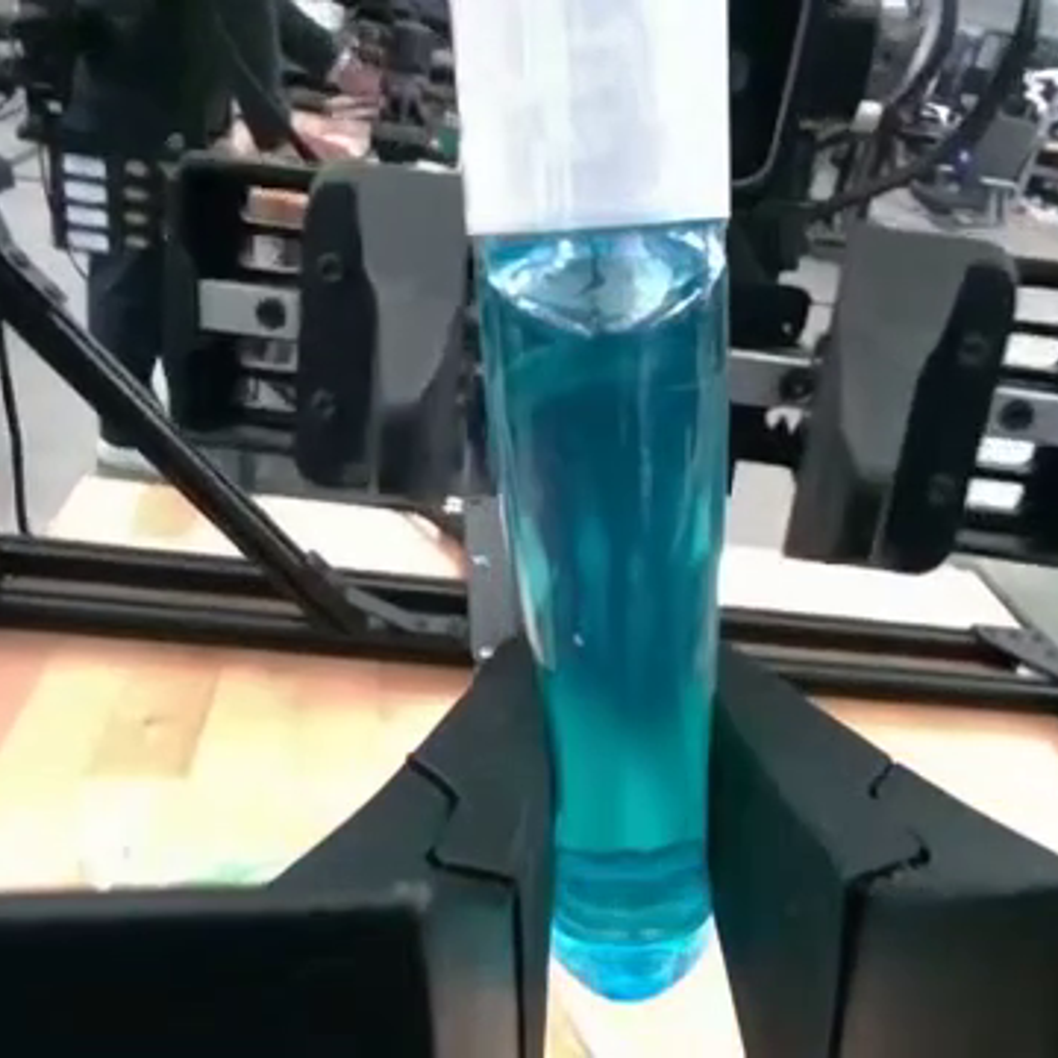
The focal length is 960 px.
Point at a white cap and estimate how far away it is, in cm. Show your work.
Position in the image: (592, 74)
Opposite edges: (461, 118), (726, 112)
Size in the image = sqrt((726 - 461)**2 + (118 - 112)**2) = 265 px
Physical size ~ 2.1 cm
Distance from the camera = focal length * physical size / size in the image = 960 * 2.1 / 265 = 7.6 cm
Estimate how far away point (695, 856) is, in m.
0.09
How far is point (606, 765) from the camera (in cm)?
8.7
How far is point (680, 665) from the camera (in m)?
0.09
